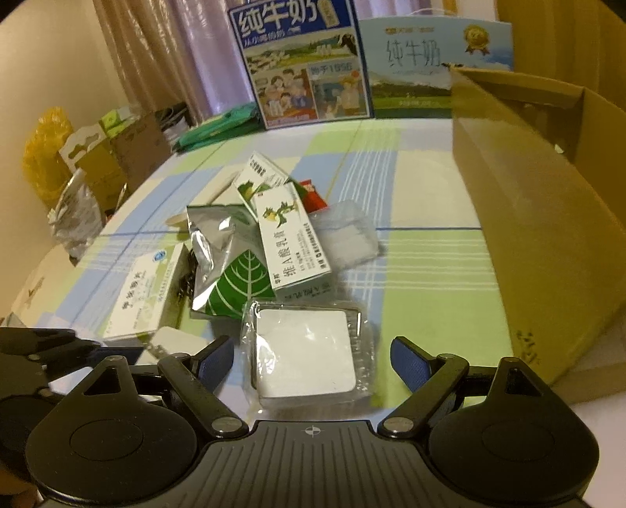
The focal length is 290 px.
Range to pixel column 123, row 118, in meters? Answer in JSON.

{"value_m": 1.074}

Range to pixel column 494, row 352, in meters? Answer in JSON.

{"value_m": 0.169}

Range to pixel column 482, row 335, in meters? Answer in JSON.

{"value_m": 0.181}

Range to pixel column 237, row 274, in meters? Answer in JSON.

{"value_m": 0.221}

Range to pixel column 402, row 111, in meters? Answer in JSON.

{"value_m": 0.464}

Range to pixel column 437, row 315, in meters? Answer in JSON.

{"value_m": 0.202}

